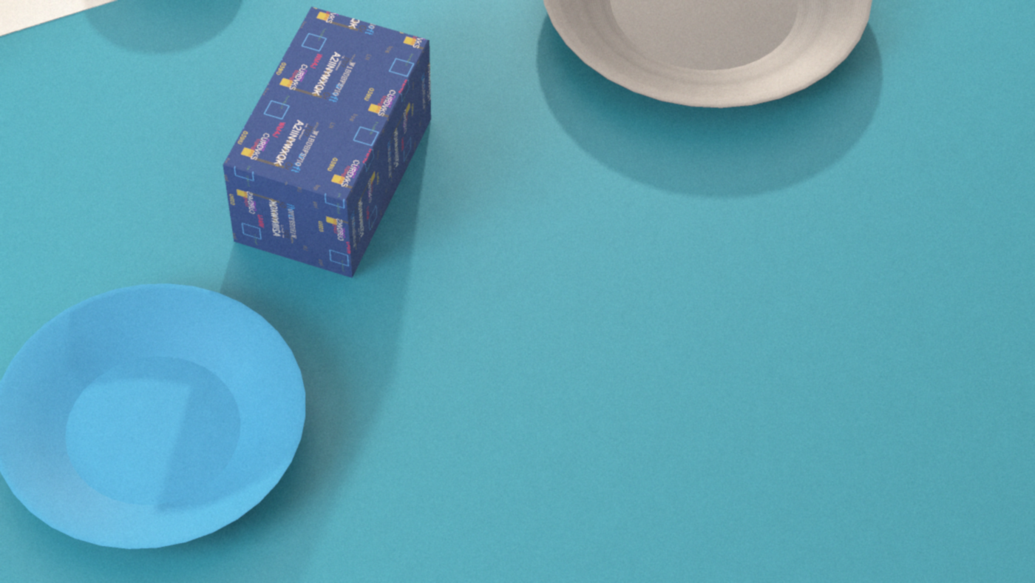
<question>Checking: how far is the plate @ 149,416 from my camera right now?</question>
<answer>123 cm</answer>
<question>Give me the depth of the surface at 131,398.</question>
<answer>123 cm</answer>
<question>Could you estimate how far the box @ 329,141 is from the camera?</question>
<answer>125 cm</answer>
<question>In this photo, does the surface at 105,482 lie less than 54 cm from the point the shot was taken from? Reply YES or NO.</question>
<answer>NO</answer>
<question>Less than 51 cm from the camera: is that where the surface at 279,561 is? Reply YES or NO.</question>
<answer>NO</answer>
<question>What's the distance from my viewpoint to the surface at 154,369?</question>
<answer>124 cm</answer>
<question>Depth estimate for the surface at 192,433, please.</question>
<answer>122 cm</answer>
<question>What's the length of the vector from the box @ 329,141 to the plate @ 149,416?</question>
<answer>18 cm</answer>
